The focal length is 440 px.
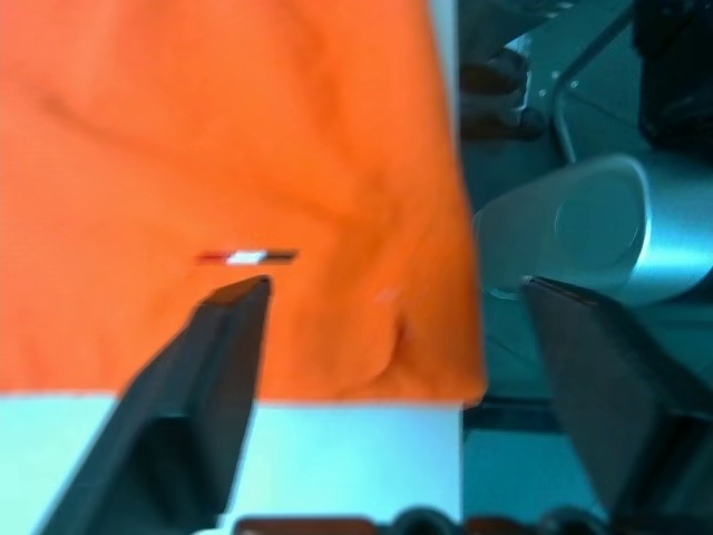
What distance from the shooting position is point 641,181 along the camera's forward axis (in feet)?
0.79

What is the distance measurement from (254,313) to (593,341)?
6.3cm

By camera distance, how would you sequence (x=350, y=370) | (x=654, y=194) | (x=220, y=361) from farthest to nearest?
(x=654, y=194) > (x=350, y=370) > (x=220, y=361)

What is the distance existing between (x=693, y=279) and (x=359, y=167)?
218mm

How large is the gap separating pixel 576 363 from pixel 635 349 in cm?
1.3

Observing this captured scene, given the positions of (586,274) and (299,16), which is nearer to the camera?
(299,16)

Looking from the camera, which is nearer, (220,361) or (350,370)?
(220,361)

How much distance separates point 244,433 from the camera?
0.08 m

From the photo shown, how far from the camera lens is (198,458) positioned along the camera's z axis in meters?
0.07

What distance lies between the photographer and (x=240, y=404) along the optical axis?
79mm

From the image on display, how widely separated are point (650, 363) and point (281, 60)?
0.482ft

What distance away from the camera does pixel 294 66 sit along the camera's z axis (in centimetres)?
15.8

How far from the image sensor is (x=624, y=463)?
0.223 ft

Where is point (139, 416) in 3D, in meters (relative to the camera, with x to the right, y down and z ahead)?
(-0.030, 0.021, 0.060)

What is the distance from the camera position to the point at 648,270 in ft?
0.80

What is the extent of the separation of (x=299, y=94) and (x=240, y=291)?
0.10 m

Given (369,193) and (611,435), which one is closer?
(611,435)

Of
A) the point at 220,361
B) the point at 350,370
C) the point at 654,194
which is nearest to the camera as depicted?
the point at 220,361

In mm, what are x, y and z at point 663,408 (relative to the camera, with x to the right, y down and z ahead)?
(43, 20, 61)

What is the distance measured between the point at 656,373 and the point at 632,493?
0.064ft

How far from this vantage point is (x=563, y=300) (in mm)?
88

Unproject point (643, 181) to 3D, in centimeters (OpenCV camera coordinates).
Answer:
(15.9, -4.8, 24.1)

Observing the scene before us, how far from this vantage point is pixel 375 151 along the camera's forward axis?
0.15 meters
